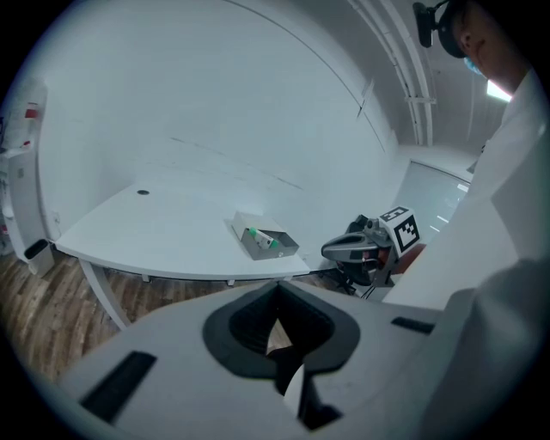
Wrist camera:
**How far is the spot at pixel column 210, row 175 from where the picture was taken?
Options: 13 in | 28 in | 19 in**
28 in

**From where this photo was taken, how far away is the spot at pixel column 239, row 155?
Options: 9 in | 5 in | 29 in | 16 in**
29 in

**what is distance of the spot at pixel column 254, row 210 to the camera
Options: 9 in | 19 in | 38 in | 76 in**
38 in

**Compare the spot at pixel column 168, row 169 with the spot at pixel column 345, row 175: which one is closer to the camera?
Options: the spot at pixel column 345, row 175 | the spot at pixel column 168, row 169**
the spot at pixel column 168, row 169

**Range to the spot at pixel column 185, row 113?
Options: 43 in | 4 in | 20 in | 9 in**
20 in

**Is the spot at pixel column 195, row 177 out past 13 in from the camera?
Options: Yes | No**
Yes

